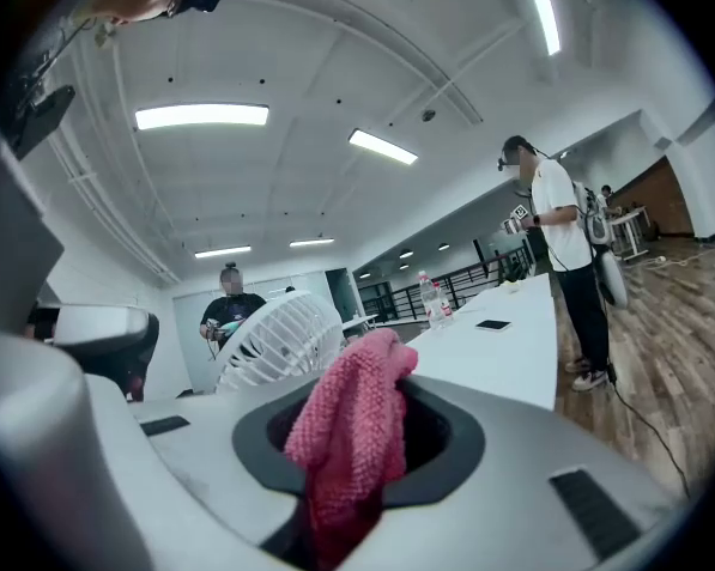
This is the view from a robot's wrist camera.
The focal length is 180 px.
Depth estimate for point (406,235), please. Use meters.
The camera sees point (406,235) at a depth of 3.99 m.

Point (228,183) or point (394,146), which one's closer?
Between point (394,146) and point (228,183), the one that comes first in depth is point (394,146).

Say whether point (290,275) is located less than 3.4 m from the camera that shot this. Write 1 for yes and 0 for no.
0

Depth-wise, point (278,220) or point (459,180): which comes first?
Of point (278,220) and point (459,180), the camera is closer to point (459,180).

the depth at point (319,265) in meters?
The camera depth at point (319,265) is 5.32 m.

